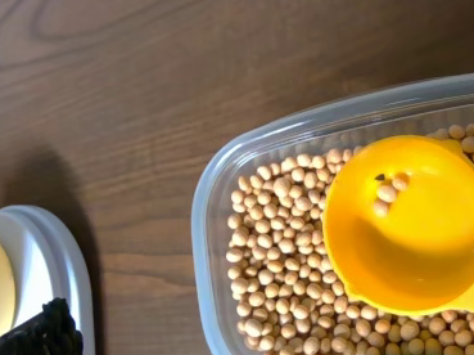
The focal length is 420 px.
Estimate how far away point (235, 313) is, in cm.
18.5
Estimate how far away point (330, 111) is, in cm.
17.2
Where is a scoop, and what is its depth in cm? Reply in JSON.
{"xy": [409, 225], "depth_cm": 17.6}
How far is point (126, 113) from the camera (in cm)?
31.7
